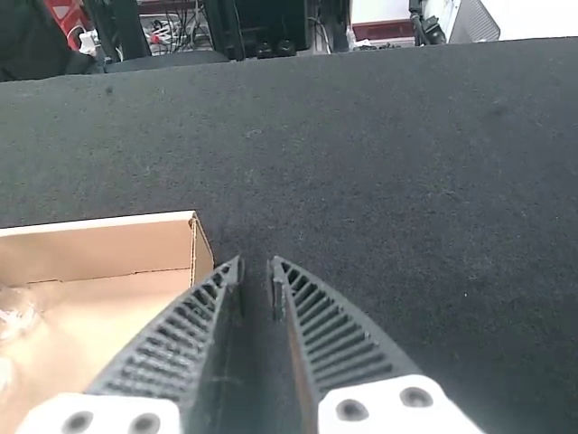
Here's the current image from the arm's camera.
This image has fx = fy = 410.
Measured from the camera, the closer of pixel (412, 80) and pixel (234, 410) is pixel (234, 410).
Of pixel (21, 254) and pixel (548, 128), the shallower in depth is pixel (21, 254).
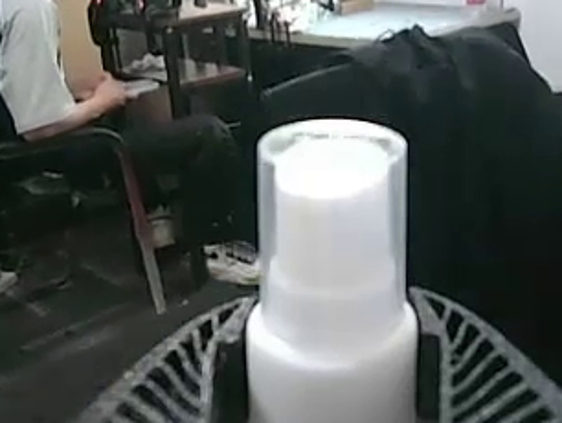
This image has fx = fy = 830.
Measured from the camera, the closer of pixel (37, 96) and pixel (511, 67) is pixel (511, 67).
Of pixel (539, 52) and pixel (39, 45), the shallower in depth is pixel (39, 45).
